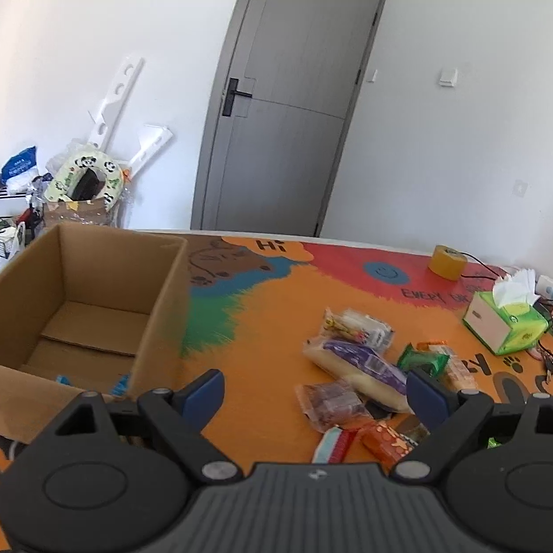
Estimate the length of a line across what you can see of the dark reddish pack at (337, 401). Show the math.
Real size ≈ 5.2 cm
Edges: (302, 412), (358, 396)
Apparent size = √((358 - 302)² + (412 - 396)²) = 58 px
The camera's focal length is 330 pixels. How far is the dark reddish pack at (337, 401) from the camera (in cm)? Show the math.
Depth = focal length × real size / apparent size = 330 × 5.2 / 58 = 29.6 cm
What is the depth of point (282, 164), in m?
1.890
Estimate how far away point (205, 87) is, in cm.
146.4
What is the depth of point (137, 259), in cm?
29.4
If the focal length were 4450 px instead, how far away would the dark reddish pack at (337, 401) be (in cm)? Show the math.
Depth = focal length × real size / apparent size = 4450 × 5.2 / 58 = 399.0 cm
